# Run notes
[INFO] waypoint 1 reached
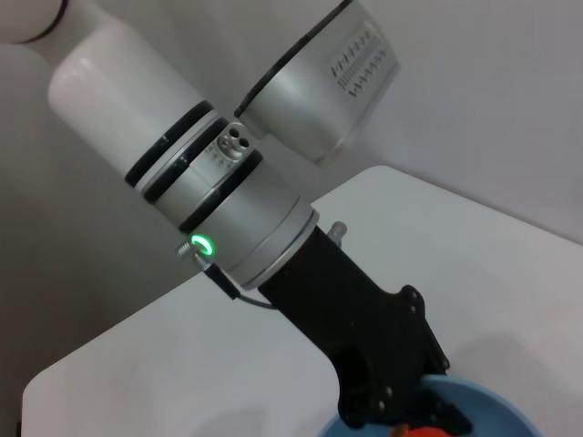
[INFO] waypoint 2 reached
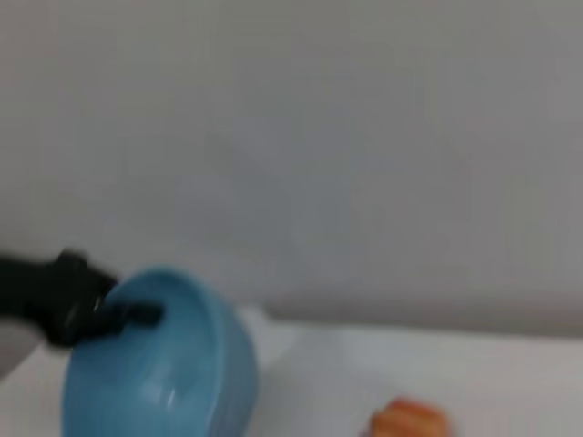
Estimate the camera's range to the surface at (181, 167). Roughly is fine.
roughly 22 inches
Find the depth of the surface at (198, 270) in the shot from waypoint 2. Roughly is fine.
roughly 26 inches
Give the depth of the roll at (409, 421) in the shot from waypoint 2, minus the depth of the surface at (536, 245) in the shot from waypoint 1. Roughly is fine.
-6 inches
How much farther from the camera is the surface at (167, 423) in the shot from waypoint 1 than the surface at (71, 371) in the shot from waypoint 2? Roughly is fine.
4 inches
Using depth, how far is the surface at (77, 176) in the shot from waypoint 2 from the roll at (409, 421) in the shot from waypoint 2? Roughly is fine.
roughly 18 inches
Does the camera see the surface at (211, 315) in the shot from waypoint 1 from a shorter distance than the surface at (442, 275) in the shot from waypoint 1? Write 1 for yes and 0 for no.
0
